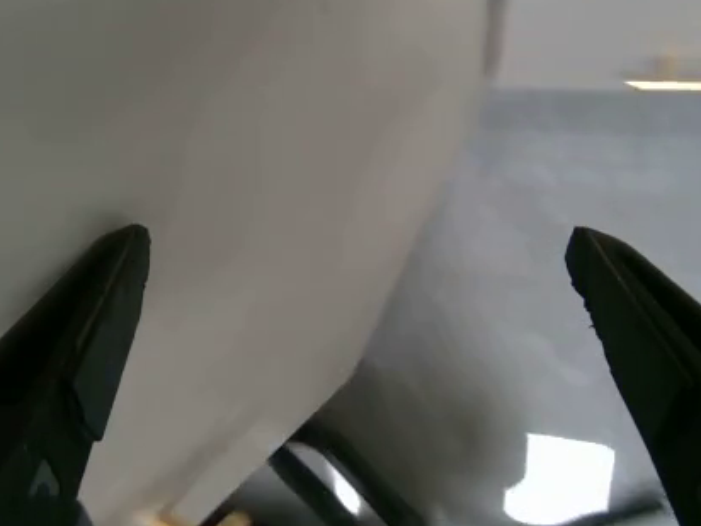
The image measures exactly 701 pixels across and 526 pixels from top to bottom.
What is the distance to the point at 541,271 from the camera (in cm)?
74.1

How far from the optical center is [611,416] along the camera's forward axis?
29.07 inches

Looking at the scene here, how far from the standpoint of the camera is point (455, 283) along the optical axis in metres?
0.766

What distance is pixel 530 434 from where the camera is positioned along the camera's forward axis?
2.474 feet

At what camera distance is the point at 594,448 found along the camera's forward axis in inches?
29.27

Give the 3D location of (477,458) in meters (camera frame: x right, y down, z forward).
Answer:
(0.172, 0.266, 0.770)

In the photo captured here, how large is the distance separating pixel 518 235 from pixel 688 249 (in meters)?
0.219

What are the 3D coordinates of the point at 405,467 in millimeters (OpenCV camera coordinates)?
(78, 288, 794)

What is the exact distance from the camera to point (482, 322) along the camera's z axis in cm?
75.9

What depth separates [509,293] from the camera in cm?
74.9

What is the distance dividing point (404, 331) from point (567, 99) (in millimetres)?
381

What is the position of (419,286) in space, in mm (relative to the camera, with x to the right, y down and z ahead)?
(95, 33, 776)

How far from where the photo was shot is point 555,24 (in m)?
0.507

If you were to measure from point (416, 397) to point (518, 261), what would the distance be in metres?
0.232

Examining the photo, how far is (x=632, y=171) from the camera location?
74.8cm

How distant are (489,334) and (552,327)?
0.262ft

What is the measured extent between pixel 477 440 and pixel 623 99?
19.43 inches

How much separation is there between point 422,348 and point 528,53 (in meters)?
0.397
